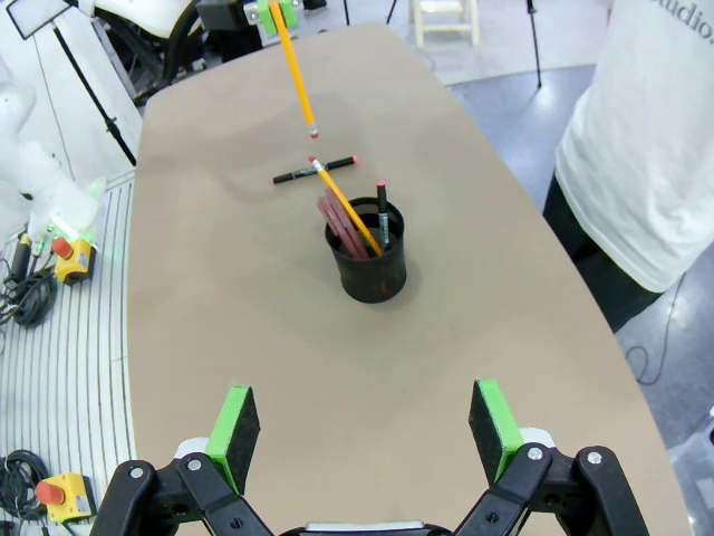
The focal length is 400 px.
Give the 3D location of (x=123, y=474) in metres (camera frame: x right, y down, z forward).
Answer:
(-0.063, 0.053, 0.088)

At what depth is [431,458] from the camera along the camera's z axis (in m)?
0.386

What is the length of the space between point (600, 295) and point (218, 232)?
26.55 inches

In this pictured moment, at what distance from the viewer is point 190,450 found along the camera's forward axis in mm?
105

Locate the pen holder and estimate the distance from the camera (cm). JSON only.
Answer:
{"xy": [369, 275], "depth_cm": 42.7}

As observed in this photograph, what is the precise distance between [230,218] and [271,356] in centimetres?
23.4

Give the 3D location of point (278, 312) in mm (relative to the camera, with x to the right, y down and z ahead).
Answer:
(-98, 43, 495)

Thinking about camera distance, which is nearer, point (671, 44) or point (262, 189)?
point (671, 44)

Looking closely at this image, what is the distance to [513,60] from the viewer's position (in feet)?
7.410

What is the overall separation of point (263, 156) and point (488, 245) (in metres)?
0.387

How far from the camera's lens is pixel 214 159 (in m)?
0.659

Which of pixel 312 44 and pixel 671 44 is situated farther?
pixel 312 44

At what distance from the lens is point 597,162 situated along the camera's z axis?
1.759 feet

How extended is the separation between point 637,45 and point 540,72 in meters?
2.262

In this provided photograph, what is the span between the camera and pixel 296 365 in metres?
0.457

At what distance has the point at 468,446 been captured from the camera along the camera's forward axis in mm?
386

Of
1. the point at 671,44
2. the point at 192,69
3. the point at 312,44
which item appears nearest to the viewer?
the point at 671,44

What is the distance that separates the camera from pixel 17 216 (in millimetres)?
1027
